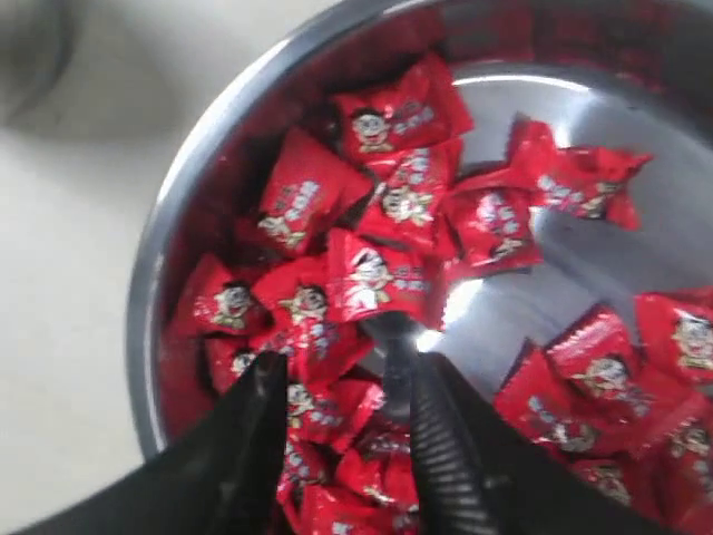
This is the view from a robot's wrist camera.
what depth is pixel (367, 459) at
(A) 58.5 cm (B) 18.4 cm (C) 10.3 cm (D) 32.8 cm
(B)
what depth is pixel (74, 85) at
(A) 18.6 cm (B) 6.3 cm (C) 10.9 cm (D) 31.8 cm
(A)
what depth is pixel (222, 123) at
(A) 14.5 cm (B) 7.3 cm
(A)
what depth is pixel (693, 408) at
(A) 8.7 cm (B) 17.2 cm
(B)
what depth is pixel (644, 59) at
(A) 8.1 cm (B) 4.1 cm (C) 15.8 cm
(C)
what depth is pixel (252, 175) at
(A) 17.2 cm (B) 8.7 cm (C) 4.4 cm
(A)
Range to pixel (527, 445)?
(A) 16.9 cm (B) 8.2 cm (C) 5.7 cm (D) 11.7 cm
(B)
